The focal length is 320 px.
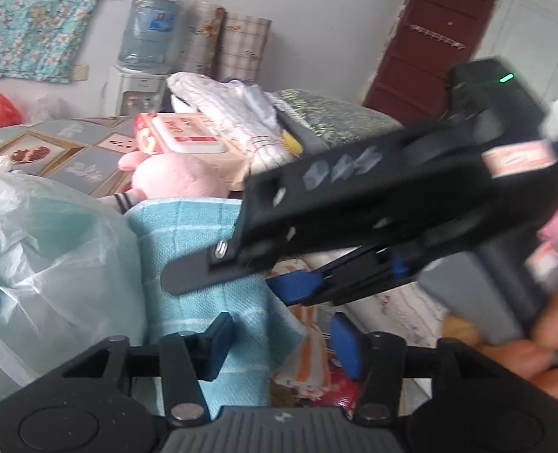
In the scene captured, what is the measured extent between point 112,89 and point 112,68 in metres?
0.120

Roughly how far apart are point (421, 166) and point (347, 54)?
250.9 centimetres

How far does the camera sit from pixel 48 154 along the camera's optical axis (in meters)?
0.313

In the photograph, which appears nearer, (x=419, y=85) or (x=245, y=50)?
(x=245, y=50)

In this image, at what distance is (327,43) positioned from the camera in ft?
6.561

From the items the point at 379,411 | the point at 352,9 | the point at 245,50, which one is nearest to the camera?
the point at 379,411

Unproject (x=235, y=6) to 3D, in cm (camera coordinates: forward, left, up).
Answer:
(148.9, 25.1, 126.4)

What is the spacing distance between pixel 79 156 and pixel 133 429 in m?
0.379

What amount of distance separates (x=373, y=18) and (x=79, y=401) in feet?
8.890

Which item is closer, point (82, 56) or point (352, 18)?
point (82, 56)

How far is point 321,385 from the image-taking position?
0.664 feet

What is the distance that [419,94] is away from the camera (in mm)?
2390

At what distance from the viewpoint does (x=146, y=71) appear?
134.2 centimetres

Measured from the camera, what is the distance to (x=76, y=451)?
41mm

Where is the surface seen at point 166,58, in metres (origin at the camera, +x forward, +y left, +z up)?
(1.361, 0.557, 0.847)

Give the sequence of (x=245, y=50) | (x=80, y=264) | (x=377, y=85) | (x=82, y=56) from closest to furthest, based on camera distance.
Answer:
(x=80, y=264) → (x=82, y=56) → (x=245, y=50) → (x=377, y=85)

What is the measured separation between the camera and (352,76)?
2346 millimetres

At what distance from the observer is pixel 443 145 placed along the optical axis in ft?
0.266

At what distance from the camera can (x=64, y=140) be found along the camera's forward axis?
347mm

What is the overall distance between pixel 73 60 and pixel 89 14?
257mm

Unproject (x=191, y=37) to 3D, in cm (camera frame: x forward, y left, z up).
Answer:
(137.9, 44.8, 97.6)

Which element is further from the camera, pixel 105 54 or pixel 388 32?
pixel 388 32

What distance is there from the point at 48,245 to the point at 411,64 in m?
2.962
